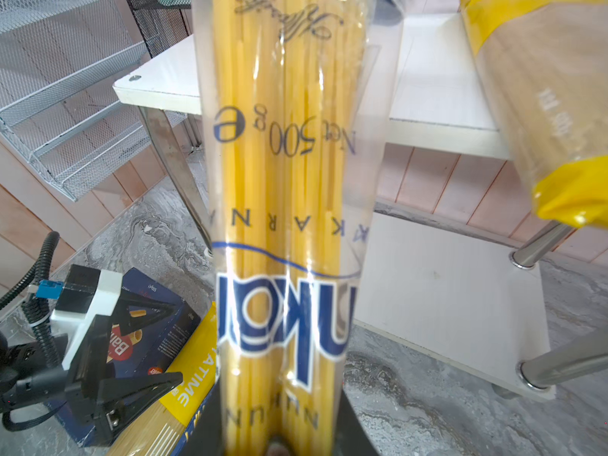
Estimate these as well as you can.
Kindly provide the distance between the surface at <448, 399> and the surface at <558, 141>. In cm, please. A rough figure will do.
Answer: Best guess: 38 cm.
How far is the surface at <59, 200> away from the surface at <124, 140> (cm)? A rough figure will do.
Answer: Just about 21 cm.
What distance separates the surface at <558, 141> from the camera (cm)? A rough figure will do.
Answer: I'd say 11 cm.
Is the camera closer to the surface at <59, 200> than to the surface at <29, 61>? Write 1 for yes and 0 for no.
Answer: 0
